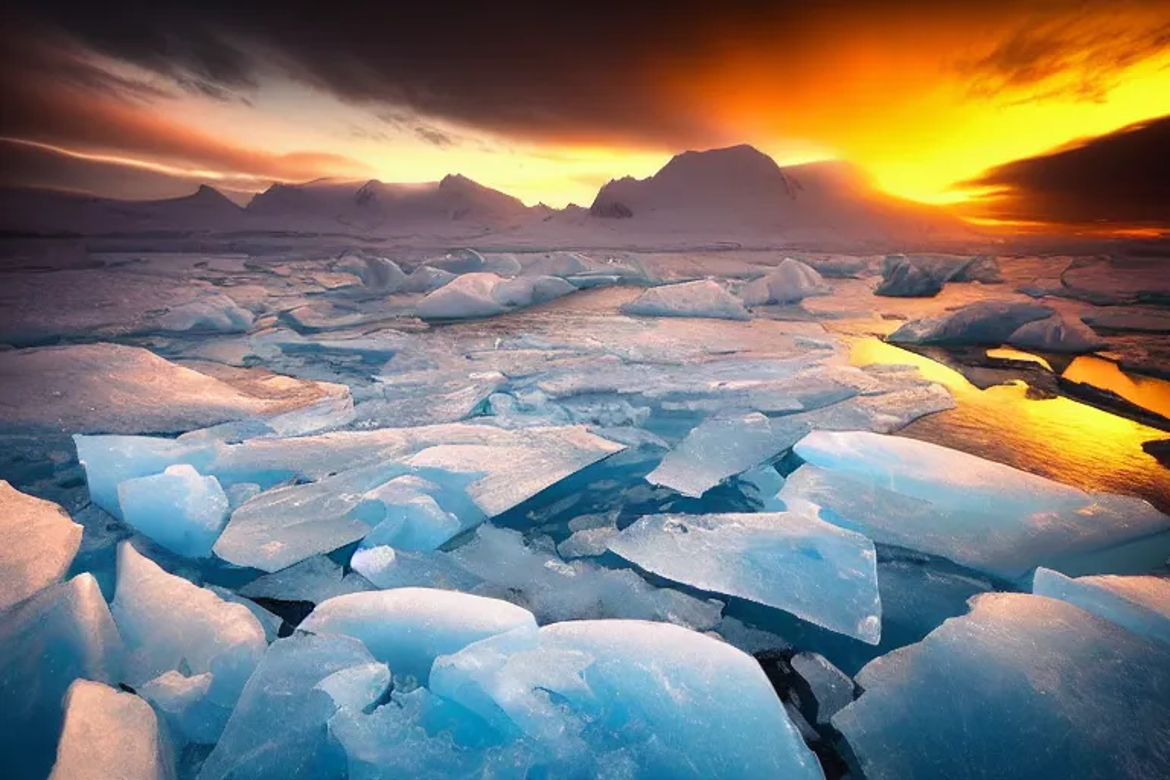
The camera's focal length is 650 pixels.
Query: What is the Euclidean distance between the broken ice fragment at (765, 564) and the ice chunk at (538, 582) in m? Just the number.
Result: 0.79
Query: Give the depth of the ice chunk at (538, 582) relative to the camera. I need it in m. Just the number.
Result: 2.30
